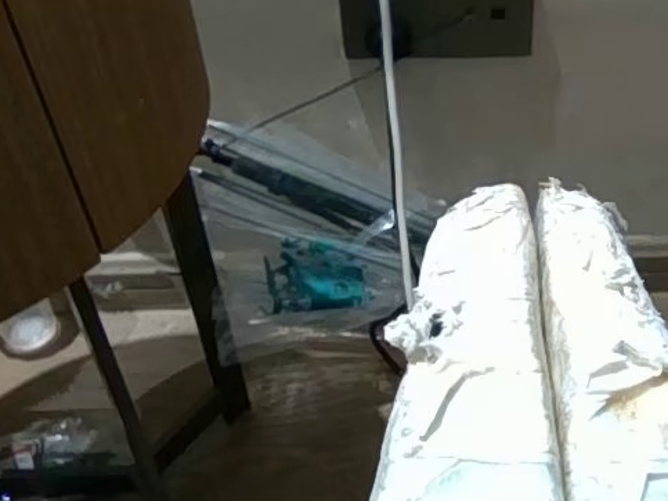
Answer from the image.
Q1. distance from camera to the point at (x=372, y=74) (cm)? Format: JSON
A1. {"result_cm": 84.3}

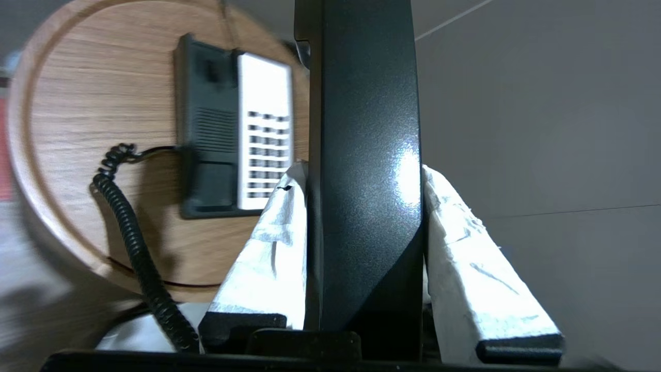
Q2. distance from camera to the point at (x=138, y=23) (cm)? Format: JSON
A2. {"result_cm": 41.0}

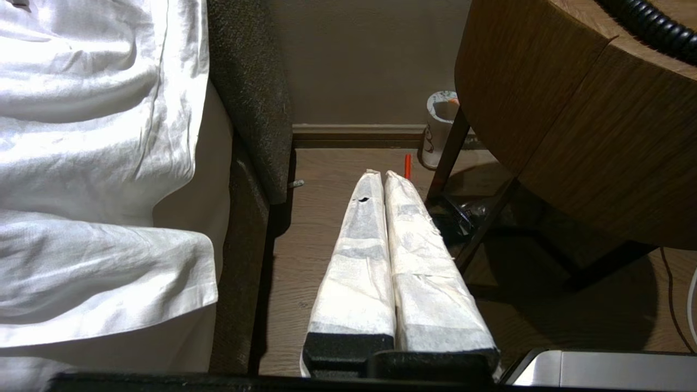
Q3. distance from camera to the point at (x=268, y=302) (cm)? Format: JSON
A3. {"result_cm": 74.5}

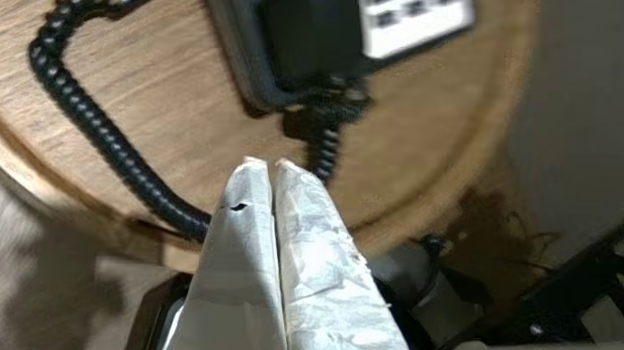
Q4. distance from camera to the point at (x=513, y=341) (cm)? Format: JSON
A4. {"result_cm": 57.9}

